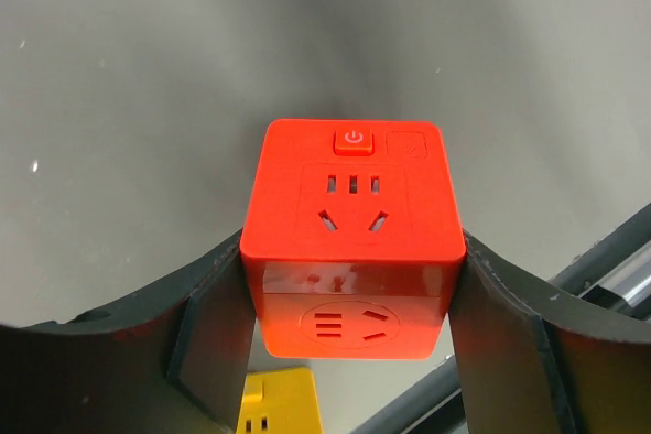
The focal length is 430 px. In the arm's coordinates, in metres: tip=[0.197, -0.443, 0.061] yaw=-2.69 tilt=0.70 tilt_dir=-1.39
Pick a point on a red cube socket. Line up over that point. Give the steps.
Red cube socket: pixel (350, 202)
Going straight down, the gripper lands at: (352, 234)
Gap right in the picture ≈ -0.006 m
Gap up in the picture ≈ 0.018 m
Picture right, in the arm's axes = (cos(yaw), sin(yaw)) = (cos(-2.69), sin(-2.69)) = (-0.900, -0.436)
Picture up, in the arm's axes = (-sin(yaw), cos(yaw)) = (0.436, -0.900)
Move = gap right · picture right + gap up · picture up = -0.006 · (-0.900, -0.436) + 0.018 · (0.436, -0.900) = (0.013, -0.014) m
Target = tip + move = (0.197, -0.443) + (0.013, -0.014) = (0.210, -0.457) m
Length of the move = √(0.013² + (-0.014)²) = 0.019 m
Already lined up (within 0.02 m)? 0.019 < 0.02, so yes
